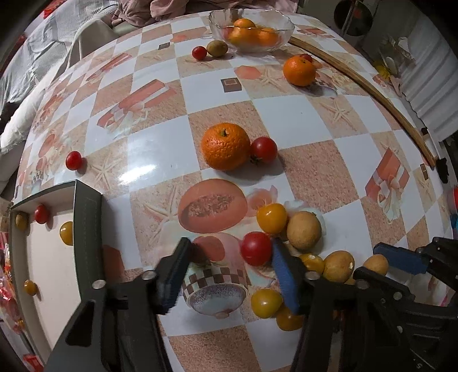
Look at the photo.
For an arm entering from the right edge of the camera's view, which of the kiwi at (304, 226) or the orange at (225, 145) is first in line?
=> the kiwi
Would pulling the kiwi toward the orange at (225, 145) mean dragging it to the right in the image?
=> no
